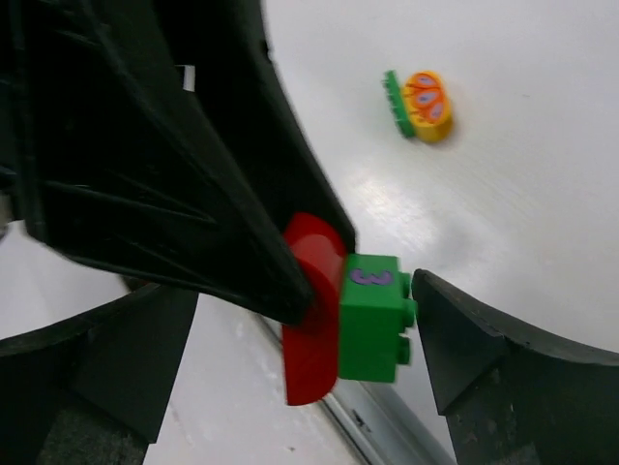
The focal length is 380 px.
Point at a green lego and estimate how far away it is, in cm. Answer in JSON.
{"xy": [377, 309], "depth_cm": 11.2}
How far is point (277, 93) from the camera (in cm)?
13.4
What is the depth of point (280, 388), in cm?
37.9
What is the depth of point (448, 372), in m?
0.11
